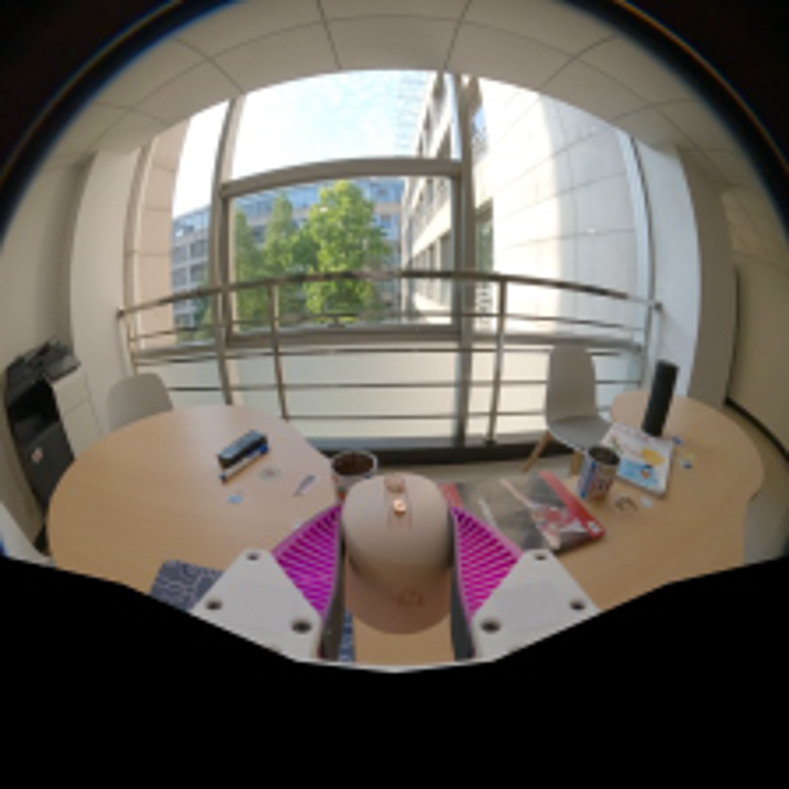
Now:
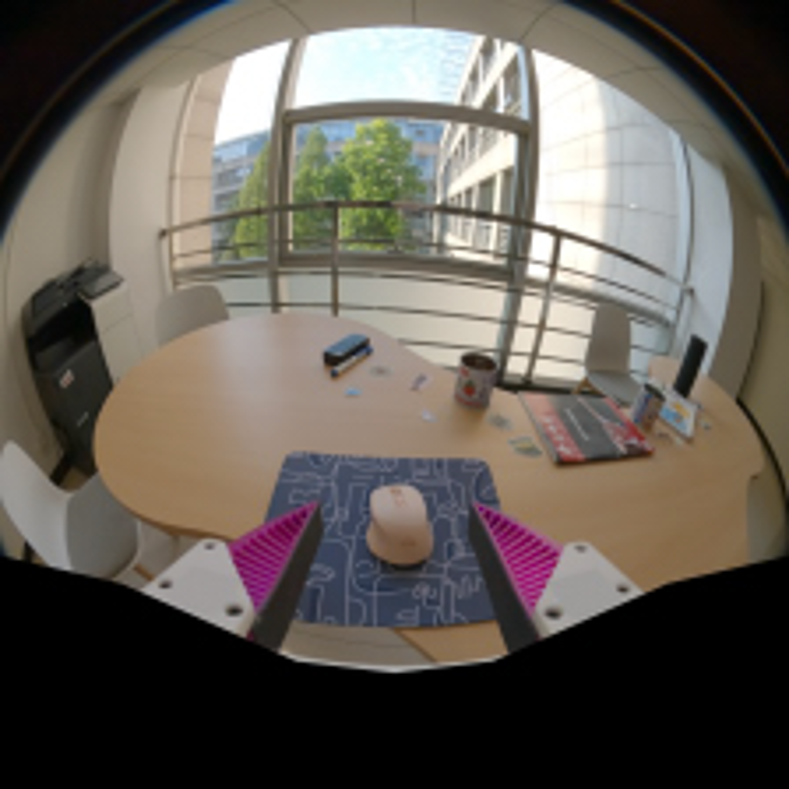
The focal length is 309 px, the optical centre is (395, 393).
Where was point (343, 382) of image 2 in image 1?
[231, 486]
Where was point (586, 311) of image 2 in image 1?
[541, 357]
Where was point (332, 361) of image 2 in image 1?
[224, 463]
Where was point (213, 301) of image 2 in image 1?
[156, 390]
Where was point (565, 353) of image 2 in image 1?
[526, 406]
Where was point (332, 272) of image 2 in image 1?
[274, 353]
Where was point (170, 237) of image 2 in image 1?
[127, 318]
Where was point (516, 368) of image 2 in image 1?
[476, 429]
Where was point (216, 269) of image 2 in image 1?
[170, 352]
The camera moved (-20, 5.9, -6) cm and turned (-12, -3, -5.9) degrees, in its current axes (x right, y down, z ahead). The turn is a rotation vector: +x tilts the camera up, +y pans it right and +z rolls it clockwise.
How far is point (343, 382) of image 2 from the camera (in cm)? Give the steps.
Same point in image 1: (231, 486)
Lens distortion: too large to triangulate
Estimated depth ~ 62.1 cm
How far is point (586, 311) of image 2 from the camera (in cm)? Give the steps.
Same point in image 1: (541, 357)
Lens distortion: too large to triangulate
Estimated depth ~ 171.5 cm
